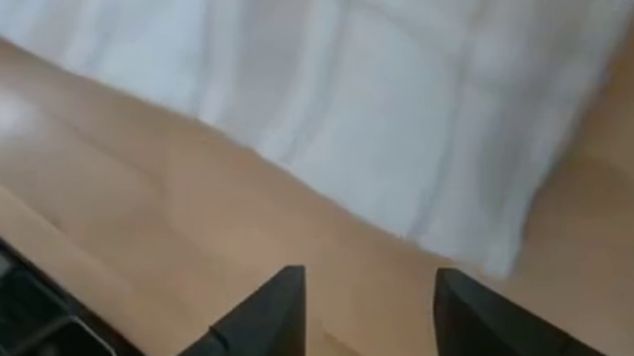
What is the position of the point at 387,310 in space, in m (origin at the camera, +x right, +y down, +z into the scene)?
(0.023, 0.042, 0.164)

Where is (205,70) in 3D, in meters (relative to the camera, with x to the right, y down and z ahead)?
(-0.035, -0.034, 0.168)

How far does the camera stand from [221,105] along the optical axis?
0.556 ft

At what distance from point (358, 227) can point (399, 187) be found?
23 mm

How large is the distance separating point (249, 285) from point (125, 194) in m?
0.072

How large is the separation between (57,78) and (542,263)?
20.3cm

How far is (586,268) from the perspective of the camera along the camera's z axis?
4.85 inches

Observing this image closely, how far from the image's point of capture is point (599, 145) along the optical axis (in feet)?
0.369

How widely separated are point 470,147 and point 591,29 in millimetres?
36

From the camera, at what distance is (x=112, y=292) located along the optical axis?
266 mm

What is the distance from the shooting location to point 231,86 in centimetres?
16.4

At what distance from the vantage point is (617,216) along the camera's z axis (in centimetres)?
11.5

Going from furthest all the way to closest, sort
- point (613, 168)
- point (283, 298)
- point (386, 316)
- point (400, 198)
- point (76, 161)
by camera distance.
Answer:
point (76, 161)
point (386, 316)
point (400, 198)
point (613, 168)
point (283, 298)

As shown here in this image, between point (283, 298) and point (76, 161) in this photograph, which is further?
point (76, 161)

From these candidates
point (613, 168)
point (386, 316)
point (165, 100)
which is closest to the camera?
point (613, 168)

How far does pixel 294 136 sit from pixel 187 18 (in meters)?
0.051

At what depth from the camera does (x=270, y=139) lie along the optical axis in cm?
16.3

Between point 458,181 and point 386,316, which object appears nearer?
point 458,181

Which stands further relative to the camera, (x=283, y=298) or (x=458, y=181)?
(x=458, y=181)

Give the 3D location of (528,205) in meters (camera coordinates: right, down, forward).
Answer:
(0.051, 0.007, 0.126)

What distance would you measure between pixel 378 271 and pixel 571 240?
5.8cm

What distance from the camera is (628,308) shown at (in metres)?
0.121

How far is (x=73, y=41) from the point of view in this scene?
20.3cm
